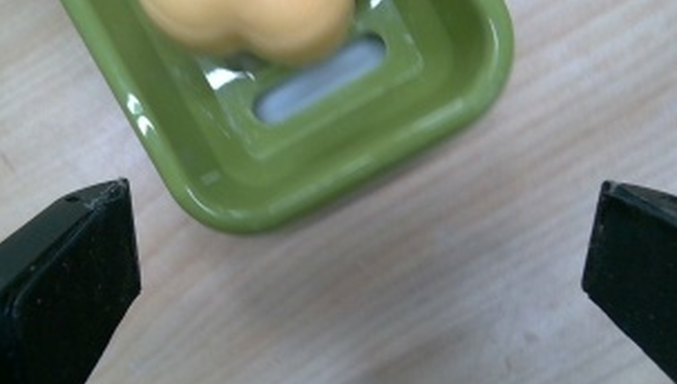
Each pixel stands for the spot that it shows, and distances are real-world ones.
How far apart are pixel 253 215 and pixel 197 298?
5.8 centimetres

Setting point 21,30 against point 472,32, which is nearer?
point 472,32

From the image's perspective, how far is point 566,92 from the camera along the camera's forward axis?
0.149 m

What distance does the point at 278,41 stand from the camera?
11.1 centimetres

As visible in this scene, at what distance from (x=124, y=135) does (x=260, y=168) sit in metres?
0.050

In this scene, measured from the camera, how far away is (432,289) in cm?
15.9

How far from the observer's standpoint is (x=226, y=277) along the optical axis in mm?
162

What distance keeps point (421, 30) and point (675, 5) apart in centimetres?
7.3

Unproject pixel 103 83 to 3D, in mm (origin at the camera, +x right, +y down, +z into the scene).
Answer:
(-77, -36, 155)

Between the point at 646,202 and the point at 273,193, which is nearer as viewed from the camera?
the point at 646,202

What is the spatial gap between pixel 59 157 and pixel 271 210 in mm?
88

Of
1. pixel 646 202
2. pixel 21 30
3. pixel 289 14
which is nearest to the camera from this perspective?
pixel 646 202

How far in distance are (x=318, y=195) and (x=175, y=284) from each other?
0.237 feet

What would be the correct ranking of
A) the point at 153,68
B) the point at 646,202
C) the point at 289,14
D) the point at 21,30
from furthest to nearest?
the point at 21,30
the point at 153,68
the point at 289,14
the point at 646,202

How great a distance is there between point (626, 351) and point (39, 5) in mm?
221

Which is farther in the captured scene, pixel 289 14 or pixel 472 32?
pixel 472 32

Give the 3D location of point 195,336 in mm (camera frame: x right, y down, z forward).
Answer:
(-50, 50, 165)

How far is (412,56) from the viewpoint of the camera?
146 millimetres

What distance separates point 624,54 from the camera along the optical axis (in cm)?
14.6

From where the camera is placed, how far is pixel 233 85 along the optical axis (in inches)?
5.73

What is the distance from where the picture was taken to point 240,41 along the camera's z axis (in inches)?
4.46

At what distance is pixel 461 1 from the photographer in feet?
0.438

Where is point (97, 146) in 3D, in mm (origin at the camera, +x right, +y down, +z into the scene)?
(-81, -15, 158)
